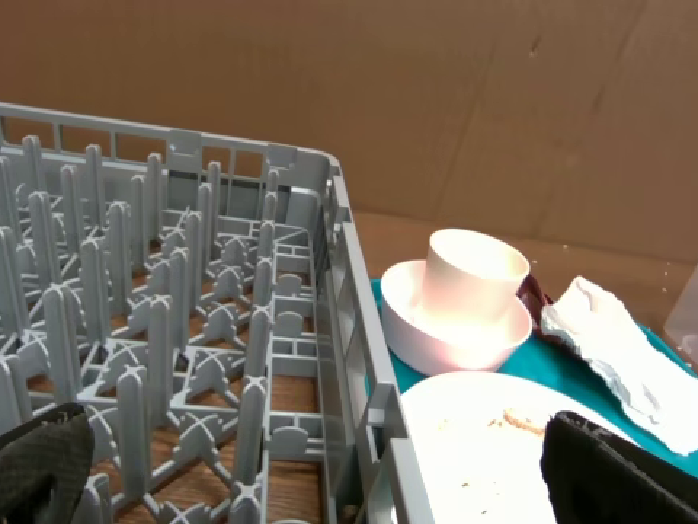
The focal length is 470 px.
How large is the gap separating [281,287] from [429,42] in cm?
32.4

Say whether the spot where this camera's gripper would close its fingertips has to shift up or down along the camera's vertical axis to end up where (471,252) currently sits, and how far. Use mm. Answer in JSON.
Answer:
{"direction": "up", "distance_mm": 41}

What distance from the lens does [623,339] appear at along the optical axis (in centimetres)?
40.5

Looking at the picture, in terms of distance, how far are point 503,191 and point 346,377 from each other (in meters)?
0.45

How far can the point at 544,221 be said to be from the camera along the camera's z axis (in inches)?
25.56

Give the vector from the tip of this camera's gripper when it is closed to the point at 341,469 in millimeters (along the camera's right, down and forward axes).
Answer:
(3, 67, 134)

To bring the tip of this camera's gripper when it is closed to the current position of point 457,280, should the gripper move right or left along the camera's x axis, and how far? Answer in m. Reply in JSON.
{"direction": "right", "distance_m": 0.083}

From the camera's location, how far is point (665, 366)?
396 mm

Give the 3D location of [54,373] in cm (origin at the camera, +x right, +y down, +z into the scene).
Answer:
(-15.5, 5.8, 23.7)

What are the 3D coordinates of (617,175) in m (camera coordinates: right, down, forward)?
(0.340, -0.110, 0.620)

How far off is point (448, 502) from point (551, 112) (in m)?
0.47

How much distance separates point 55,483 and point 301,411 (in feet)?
0.78

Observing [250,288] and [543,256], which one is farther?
[543,256]

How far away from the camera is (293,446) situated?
0.874 feet

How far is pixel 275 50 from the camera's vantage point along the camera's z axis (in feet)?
1.71

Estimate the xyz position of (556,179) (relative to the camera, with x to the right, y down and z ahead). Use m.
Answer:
(0.263, -0.105, 0.618)

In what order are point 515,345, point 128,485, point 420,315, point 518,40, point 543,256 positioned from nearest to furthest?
point 128,485 < point 515,345 < point 420,315 < point 518,40 < point 543,256

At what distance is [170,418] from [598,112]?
1.874 feet

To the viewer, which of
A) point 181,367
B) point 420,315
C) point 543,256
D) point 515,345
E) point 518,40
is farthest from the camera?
point 543,256

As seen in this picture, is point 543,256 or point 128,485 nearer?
point 128,485

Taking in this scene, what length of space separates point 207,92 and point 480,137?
1.085 ft

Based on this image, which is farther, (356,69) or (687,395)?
(356,69)

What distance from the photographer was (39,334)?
29.9 centimetres

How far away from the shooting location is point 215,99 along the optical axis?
547mm

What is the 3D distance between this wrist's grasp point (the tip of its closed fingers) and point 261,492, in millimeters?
160

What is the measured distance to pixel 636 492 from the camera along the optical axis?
0.07 m

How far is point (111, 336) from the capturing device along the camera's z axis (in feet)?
1.03
